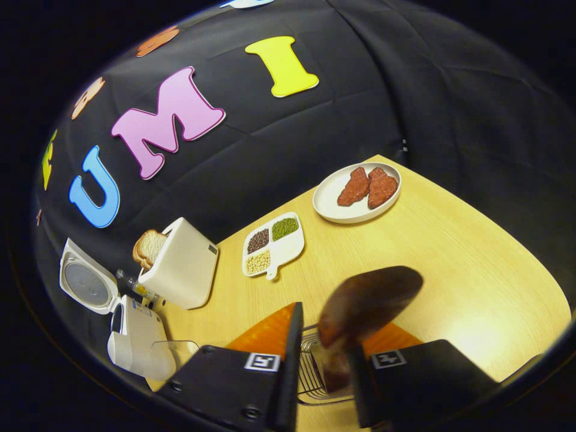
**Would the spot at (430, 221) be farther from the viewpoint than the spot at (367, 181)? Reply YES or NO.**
NO

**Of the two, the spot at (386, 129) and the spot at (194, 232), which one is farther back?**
spot at (386, 129)

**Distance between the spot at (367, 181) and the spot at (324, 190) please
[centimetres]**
11.1

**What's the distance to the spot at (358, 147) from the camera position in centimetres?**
62.5

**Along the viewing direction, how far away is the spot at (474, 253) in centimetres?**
15.5

